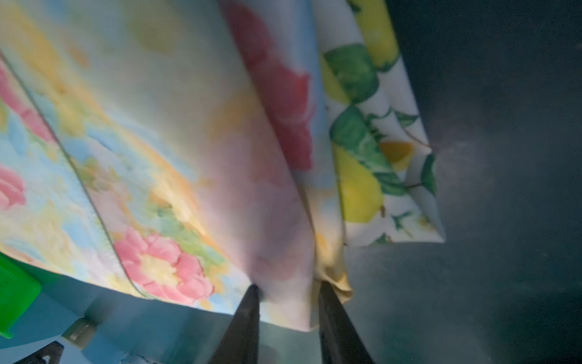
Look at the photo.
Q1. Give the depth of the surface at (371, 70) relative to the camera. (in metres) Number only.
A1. 0.065

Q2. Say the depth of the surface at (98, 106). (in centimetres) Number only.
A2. 6.4

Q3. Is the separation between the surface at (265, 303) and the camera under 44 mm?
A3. nope

